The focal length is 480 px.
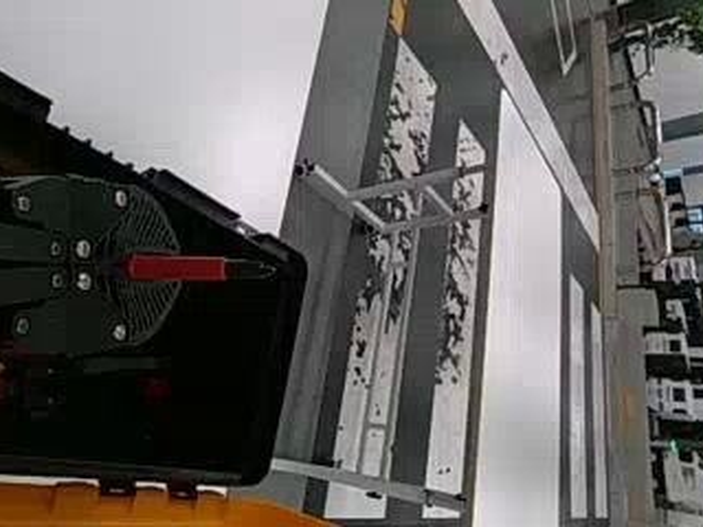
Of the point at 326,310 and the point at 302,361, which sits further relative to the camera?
the point at 326,310

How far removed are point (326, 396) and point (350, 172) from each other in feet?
2.941

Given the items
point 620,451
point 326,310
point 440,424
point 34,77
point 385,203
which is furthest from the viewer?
point 620,451

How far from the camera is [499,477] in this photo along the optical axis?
1045mm

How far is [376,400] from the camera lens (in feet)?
6.461

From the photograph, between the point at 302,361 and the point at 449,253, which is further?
the point at 449,253

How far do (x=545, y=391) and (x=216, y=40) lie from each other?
1241 millimetres

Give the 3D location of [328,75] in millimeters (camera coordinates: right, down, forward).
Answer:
(-95, -758, 1915)

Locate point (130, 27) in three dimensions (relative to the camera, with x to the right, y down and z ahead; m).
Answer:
(-0.210, -0.225, 0.440)

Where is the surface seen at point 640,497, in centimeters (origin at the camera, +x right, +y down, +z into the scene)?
(332.5, 270.3, 564.1)

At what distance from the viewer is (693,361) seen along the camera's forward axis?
24.155ft

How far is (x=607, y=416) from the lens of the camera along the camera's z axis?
18.020ft

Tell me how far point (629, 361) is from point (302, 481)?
557.2cm

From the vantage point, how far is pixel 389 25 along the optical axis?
2349 millimetres

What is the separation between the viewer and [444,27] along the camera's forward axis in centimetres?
288.1

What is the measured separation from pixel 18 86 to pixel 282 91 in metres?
0.401

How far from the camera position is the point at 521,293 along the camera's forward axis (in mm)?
1278

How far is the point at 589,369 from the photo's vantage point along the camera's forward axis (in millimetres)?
5074

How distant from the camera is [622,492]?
5.373m

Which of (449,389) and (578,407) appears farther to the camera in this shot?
(578,407)

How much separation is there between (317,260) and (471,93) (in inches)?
76.74

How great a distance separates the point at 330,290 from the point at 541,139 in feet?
10.980

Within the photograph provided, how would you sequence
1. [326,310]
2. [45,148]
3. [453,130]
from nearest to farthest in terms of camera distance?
[45,148] → [326,310] → [453,130]
